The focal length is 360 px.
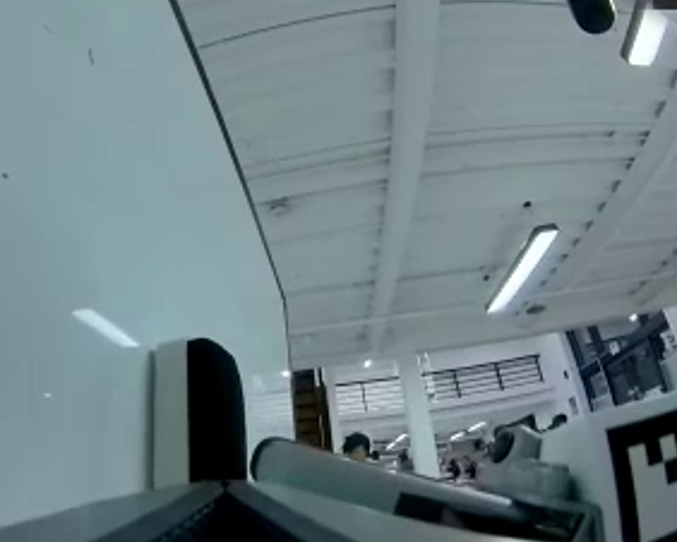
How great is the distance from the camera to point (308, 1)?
1.311 meters

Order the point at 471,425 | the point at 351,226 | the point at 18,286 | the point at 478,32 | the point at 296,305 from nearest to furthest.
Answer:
the point at 18,286
the point at 478,32
the point at 351,226
the point at 296,305
the point at 471,425

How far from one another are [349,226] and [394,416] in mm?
2729

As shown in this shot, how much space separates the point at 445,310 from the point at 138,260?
154.45 inches

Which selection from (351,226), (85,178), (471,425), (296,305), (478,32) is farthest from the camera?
(471,425)

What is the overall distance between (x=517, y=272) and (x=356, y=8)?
2391mm

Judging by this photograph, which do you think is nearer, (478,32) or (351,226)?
(478,32)

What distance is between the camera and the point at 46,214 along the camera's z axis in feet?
0.371

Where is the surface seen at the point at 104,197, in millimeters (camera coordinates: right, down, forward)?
(-117, -41, 159)

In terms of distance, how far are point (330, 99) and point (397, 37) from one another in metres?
0.422

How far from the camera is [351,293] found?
3.441m

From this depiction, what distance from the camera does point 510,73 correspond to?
174.4cm

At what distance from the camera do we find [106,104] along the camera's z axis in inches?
6.75

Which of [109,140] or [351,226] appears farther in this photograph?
[351,226]

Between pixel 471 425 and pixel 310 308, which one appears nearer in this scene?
pixel 310 308

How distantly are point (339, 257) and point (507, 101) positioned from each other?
5.112 ft

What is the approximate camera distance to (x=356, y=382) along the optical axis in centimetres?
438.6

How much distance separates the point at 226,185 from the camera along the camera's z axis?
0.457 m

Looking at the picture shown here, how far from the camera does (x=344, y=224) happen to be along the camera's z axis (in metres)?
2.570

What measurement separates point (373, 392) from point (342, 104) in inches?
136.73

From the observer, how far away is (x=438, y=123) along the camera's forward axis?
194.4cm

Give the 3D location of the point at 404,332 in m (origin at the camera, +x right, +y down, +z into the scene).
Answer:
(0.756, 0.679, 4.185)

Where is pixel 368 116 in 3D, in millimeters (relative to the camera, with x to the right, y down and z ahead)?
(176, -792, 1872)
